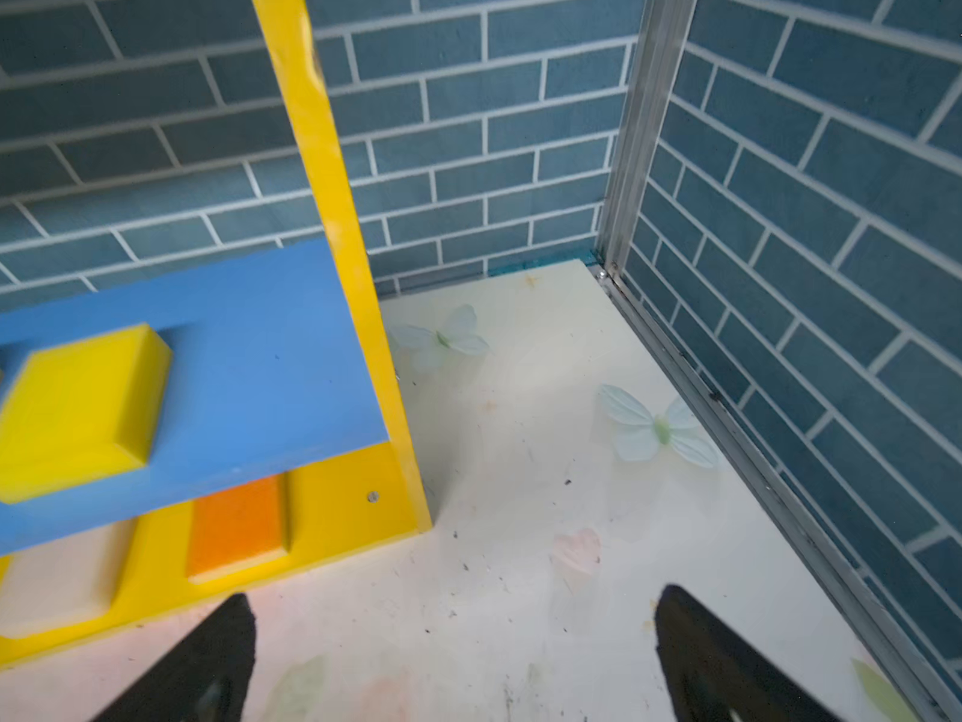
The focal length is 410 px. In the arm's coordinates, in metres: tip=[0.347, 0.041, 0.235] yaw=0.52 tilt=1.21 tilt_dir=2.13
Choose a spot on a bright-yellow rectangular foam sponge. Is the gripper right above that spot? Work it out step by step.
Bright-yellow rectangular foam sponge: pixel (75, 425)
Where the gripper would land: (477, 714)
Offset right in the picture ≈ -0.193 m
Offset up in the picture ≈ 0.098 m
Picture right, in the arm's axes = (cos(yaw), sin(yaw)) = (cos(0.52), sin(0.52)) = (0.868, 0.497)
Picture up, in the arm's axes = (-sin(yaw), cos(yaw)) = (-0.497, 0.868)
Move = offset right × picture right + offset up × picture up = -0.193 × (0.868, 0.497) + 0.098 × (-0.497, 0.868) = (-0.216, -0.011) m
Goal = tip + move = (0.347, 0.041) + (-0.216, -0.011) = (0.131, 0.030) m
Distance to move = √((-0.216)² + (-0.011)²) = 0.216 m
Lined up (within 0.02 m)? 0.216 ≥ 0.02, so no
